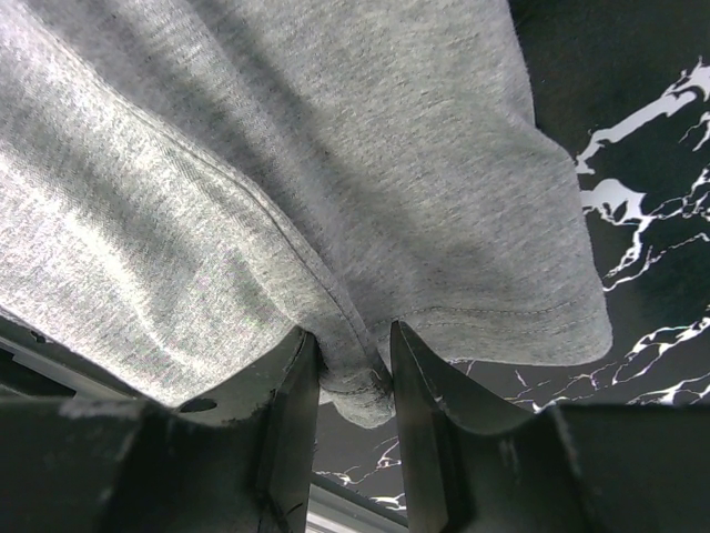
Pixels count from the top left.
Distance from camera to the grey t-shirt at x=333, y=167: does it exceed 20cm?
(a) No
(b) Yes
(a)
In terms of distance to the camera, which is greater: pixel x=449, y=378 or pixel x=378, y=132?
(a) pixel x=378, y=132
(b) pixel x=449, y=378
(a)
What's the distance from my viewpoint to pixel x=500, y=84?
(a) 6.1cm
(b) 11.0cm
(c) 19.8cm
(b)
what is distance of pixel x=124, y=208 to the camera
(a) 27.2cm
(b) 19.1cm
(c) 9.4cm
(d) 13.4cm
(d)
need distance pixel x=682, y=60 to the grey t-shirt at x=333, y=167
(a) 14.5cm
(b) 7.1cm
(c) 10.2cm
(c)
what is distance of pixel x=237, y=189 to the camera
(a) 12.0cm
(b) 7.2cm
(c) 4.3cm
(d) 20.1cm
(a)
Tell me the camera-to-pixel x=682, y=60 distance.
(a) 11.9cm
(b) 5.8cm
(a)
